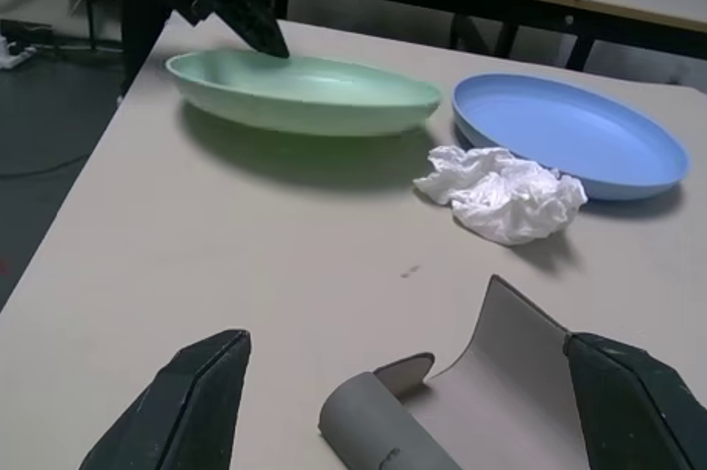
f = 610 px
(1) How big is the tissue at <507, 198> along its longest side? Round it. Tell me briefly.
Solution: 9 centimeters or so.
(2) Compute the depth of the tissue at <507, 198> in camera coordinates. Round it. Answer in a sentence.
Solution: That's 36 centimeters.
